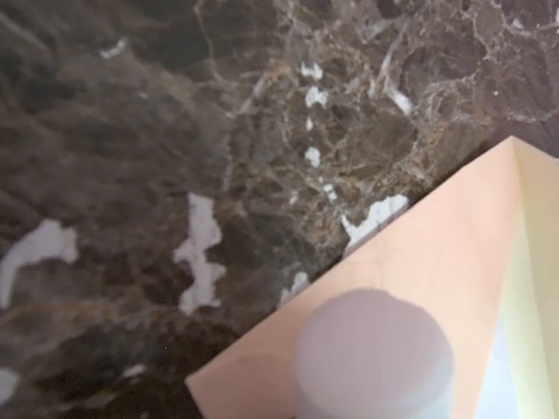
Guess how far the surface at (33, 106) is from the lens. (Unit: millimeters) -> About 71 millimeters from the camera.
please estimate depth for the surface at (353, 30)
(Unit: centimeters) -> Its depth is about 9.8 centimeters.
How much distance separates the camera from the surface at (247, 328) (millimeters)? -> The depth is 92 millimeters.
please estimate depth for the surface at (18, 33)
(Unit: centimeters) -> It's 6.9 centimeters away.
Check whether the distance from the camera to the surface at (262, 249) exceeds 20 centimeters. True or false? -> False.
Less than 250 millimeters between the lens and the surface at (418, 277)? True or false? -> True.
